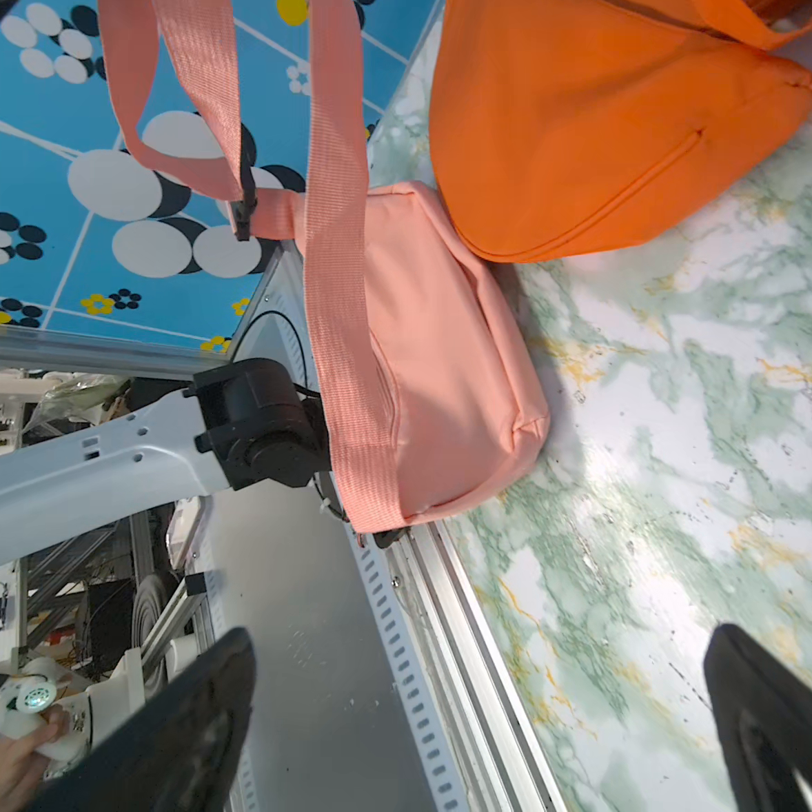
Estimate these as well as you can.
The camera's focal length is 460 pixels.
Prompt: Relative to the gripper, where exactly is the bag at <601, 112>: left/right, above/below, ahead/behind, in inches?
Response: To get to the bag at <601, 112>: 3.1 inches right, 4.1 inches up and 10.4 inches forward.

